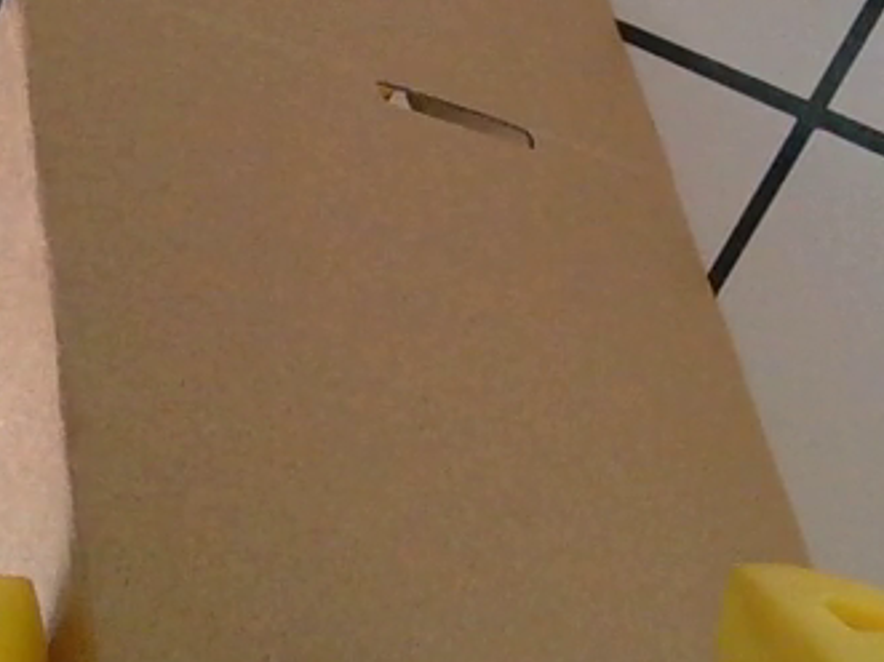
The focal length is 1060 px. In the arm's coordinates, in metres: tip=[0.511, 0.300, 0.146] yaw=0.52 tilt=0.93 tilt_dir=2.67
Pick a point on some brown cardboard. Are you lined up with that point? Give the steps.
Brown cardboard: at (369, 375)
Where the gripper would land, going straight down: (631, 592)
Error right in the image ≈ -0.017 m
Error up in the image ≈ 0.027 m
Image right, in the arm's axes = (cos(yaw), sin(yaw)) = (cos(0.52), sin(0.52)) = (0.868, 0.497)
Image up, in the arm's axes = (-sin(yaw), cos(yaw)) = (-0.497, 0.868)
Move = error right × image right + error up × image up = -0.017 × (0.868, 0.497) + 0.027 × (-0.497, 0.868) = (-0.028, 0.015) m
New position = tip + move = (0.511, 0.300) + (-0.028, 0.015) = (0.483, 0.315) m
Distance to move = √((-0.028)² + 0.015²) = 0.032 m
Lined up (within 0.02 m)? 0.032 ≥ 0.02, so no
